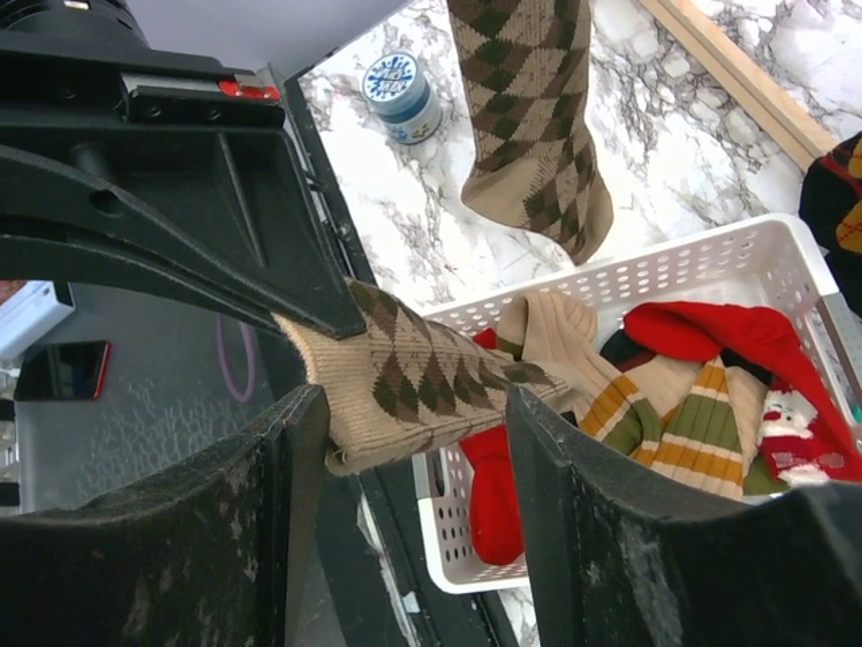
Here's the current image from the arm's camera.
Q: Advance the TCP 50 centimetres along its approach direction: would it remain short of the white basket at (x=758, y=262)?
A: no
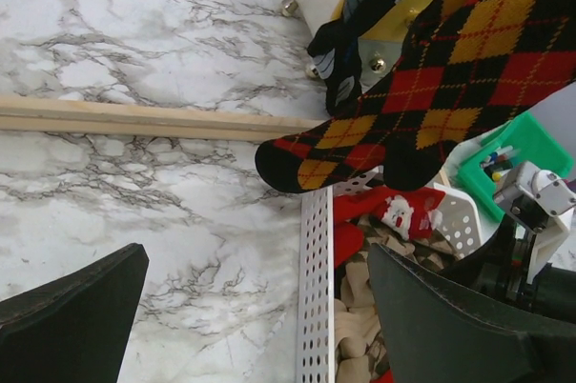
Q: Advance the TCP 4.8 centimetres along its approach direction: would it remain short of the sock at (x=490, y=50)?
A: yes
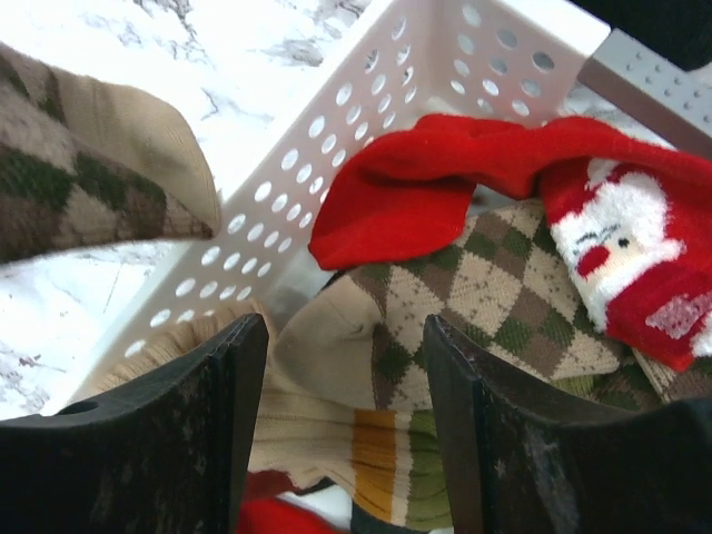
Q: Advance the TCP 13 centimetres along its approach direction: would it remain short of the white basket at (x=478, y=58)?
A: no
